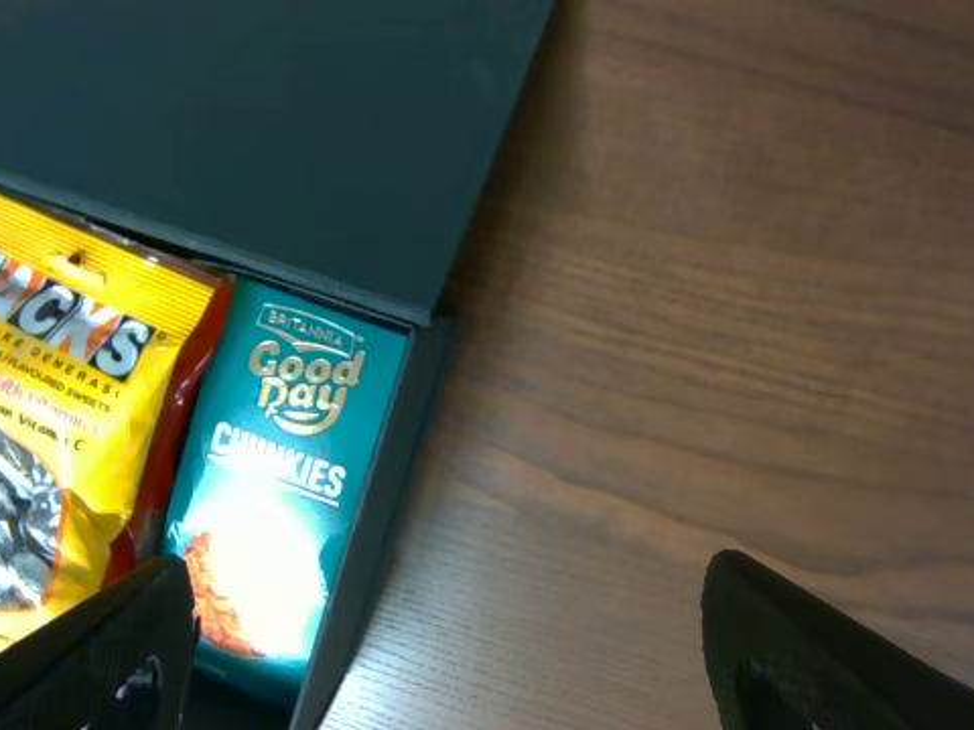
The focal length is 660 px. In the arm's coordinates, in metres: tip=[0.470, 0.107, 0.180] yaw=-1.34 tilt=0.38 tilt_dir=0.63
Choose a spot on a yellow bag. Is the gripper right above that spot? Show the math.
Yellow bag: pixel (53, 315)
Going straight down, the gripper lands at: (508, 410)
Offset right in the image: about -0.157 m
Offset up in the image: about 0.039 m
Image right, in the arm's axes = (cos(yaw), sin(yaw)) = (cos(-1.34), sin(-1.34)) = (0.229, -0.973)
Image up, in the arm's axes = (-sin(yaw), cos(yaw)) = (0.973, 0.229)
Move = offset right * image right + offset up * image up = -0.157 * (0.229, -0.973) + 0.039 * (0.973, 0.229) = (0.002, 0.162) m
Target = tip + move = (0.470, 0.107) + (0.002, 0.162) = (0.472, 0.269) m
Distance to move = sqrt(0.002^2 + 0.162^2) = 0.162 m
Lined up (within 0.02 m)? 0.162 >= 0.02, so no
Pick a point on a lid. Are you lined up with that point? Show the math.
Lid: pixel (270, 130)
Going straight down, the gripper lands at: (508, 410)
Offset right in the image: about -0.077 m
Offset up in the image: about 0.101 m
Image right, in the arm's axes = (cos(yaw), sin(yaw)) = (cos(-1.34), sin(-1.34)) = (0.229, -0.973)
Image up, in the arm's axes = (-sin(yaw), cos(yaw)) = (0.973, 0.229)
Move = offset right * image right + offset up * image up = -0.077 * (0.229, -0.973) + 0.101 * (0.973, 0.229) = (0.081, 0.098) m
Target = tip + move = (0.470, 0.107) + (0.081, 0.098) = (0.551, 0.205) m
Distance to move = sqrt(0.081^2 + 0.098^2) = 0.127 m
Lined up (within 0.02 m)? 0.127 >= 0.02, so no
